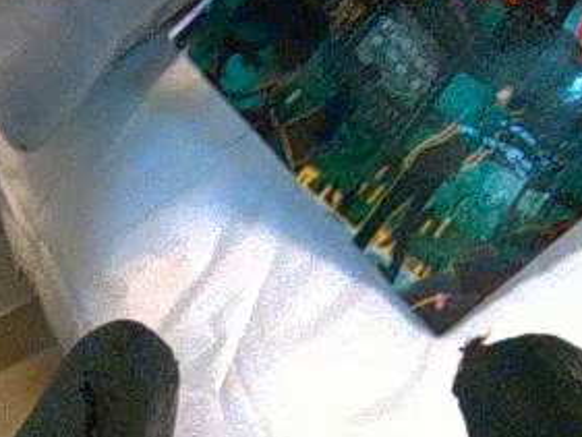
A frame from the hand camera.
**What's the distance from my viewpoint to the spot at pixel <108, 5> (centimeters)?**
I'd say 35 centimeters.

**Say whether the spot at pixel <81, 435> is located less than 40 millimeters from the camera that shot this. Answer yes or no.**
no

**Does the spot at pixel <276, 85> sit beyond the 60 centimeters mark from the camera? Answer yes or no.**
no

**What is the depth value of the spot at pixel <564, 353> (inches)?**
Depth: 4 inches.

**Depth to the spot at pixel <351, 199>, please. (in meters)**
The depth is 0.28 meters.

